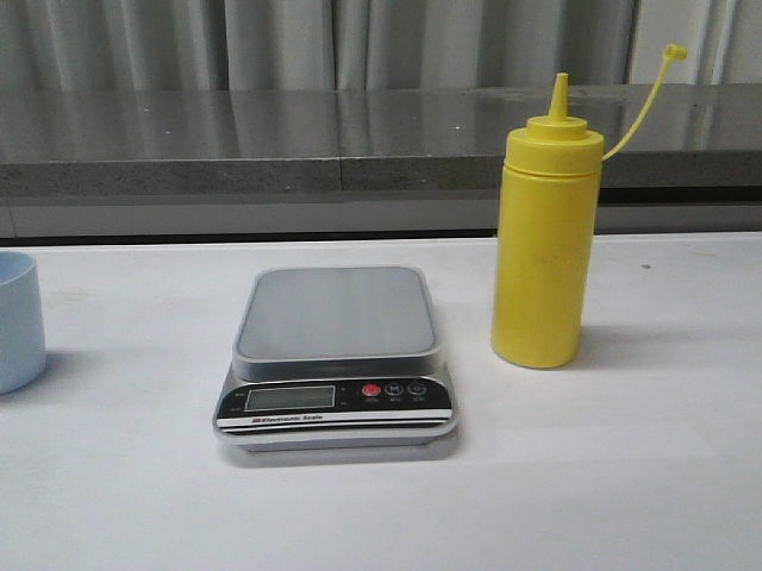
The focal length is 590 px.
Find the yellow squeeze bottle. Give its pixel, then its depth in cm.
(554, 167), 36.8 cm
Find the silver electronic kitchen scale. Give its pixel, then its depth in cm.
(337, 375), 37.8 cm
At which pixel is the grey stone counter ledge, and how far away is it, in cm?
(688, 140), 123.0 cm
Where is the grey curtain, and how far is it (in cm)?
(47, 45), 126.0 cm
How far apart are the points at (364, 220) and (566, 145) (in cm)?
33.8
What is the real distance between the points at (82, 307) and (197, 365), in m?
0.157
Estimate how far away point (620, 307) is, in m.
0.506
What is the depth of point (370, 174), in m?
0.636
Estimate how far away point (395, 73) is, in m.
1.209
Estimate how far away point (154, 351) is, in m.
0.452
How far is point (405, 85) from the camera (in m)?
1.219
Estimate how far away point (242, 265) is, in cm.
59.8
